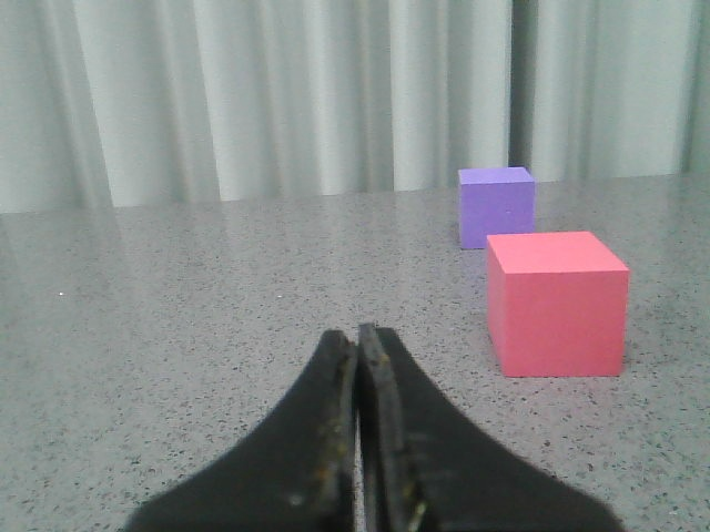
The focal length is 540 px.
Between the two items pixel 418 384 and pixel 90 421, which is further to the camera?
pixel 90 421

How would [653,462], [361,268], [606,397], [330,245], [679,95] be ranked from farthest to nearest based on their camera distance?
[679,95], [330,245], [361,268], [606,397], [653,462]

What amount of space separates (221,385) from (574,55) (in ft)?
1.907

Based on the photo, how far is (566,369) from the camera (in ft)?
0.945

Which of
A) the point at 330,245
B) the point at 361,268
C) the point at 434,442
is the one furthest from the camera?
the point at 330,245

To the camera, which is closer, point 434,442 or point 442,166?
point 434,442

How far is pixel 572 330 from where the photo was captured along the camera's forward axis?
280mm

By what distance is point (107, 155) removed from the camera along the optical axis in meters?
0.691

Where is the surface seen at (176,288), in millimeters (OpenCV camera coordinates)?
(-145, 38, 442)

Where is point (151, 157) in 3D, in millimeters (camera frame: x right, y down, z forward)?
(-268, -109, 715)

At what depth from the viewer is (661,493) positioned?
0.695 ft

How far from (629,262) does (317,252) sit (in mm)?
260

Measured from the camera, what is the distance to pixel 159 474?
24.1 cm

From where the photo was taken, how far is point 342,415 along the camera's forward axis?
0.080 meters

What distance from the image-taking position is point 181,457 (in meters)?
0.251

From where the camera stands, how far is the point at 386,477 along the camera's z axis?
0.075m

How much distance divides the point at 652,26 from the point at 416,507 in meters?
0.732

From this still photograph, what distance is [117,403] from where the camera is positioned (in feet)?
0.965

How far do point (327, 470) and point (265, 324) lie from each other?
0.313m

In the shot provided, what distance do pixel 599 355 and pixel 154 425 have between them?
9.04 inches

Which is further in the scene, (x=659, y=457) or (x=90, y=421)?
(x=90, y=421)

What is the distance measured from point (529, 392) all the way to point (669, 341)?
0.100m

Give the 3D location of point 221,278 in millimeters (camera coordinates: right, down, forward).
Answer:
(-113, 31, 456)
